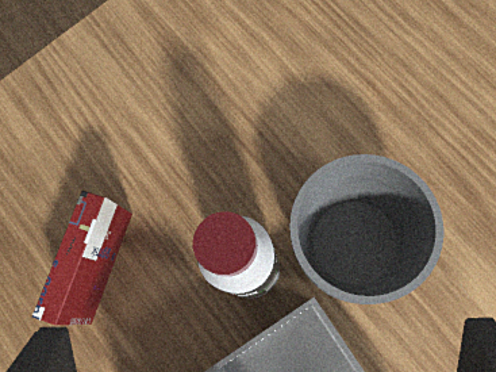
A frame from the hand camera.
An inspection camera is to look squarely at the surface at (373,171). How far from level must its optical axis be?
3°.
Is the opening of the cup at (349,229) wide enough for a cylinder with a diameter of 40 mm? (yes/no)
Yes.
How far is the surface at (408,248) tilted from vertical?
16°.
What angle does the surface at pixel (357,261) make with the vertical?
90°.
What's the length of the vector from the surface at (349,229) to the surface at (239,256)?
146 mm.
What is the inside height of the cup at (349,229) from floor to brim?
65 mm.
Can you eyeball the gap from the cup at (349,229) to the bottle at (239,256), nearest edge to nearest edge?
11 mm.
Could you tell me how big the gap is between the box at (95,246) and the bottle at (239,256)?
77 mm.
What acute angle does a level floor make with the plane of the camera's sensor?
15°.
